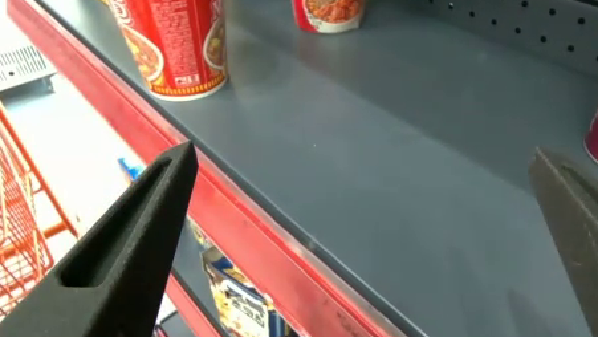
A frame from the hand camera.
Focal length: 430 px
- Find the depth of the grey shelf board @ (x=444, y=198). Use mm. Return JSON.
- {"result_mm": 281}
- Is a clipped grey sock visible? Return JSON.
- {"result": false}
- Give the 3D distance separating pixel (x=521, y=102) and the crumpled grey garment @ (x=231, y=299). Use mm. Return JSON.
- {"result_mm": null}
